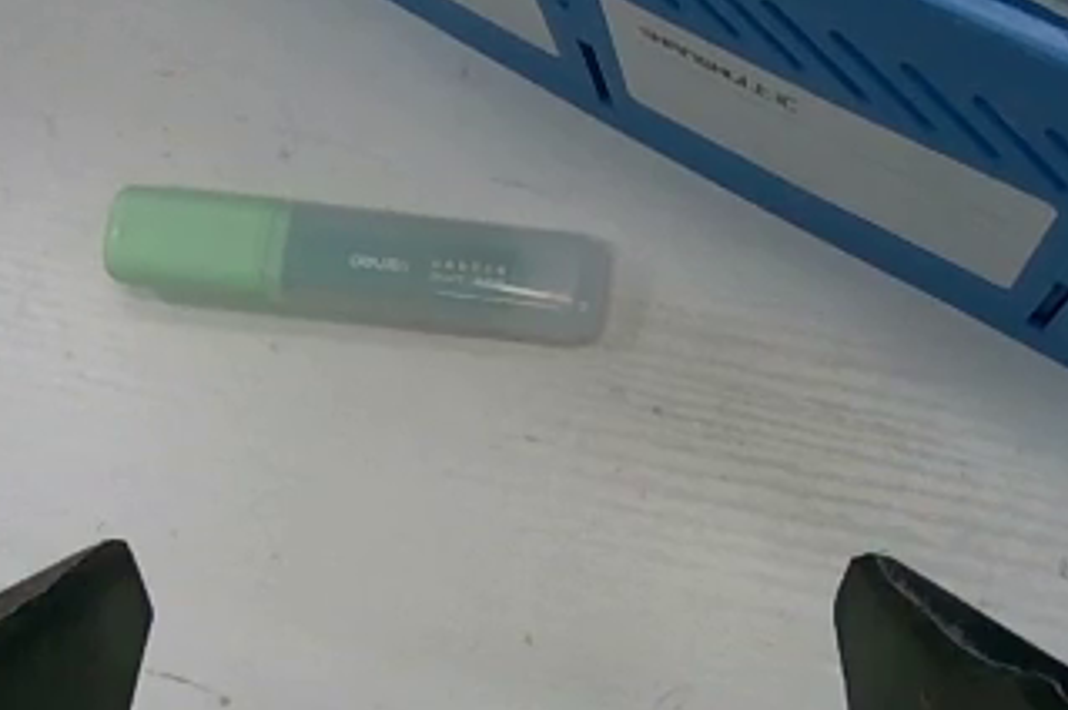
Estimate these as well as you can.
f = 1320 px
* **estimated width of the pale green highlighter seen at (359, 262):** 1.0 inches
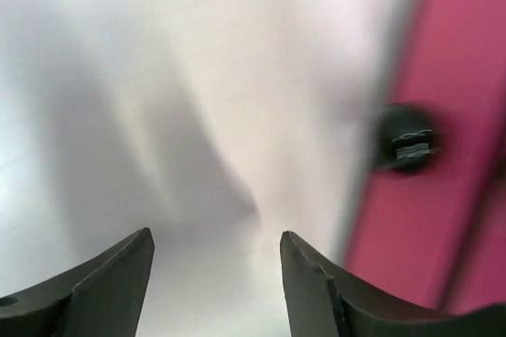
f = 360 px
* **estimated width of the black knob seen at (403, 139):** 0.9 inches
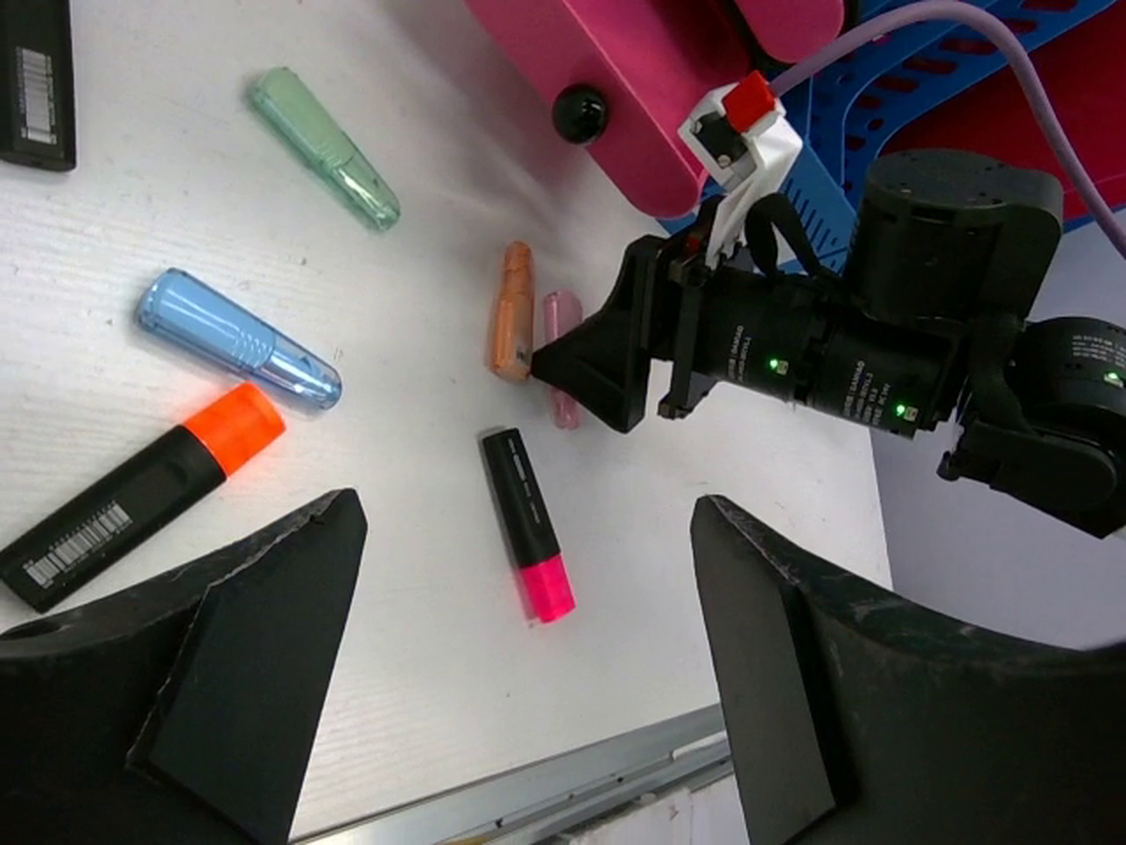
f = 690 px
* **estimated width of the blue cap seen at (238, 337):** 1.0 inches
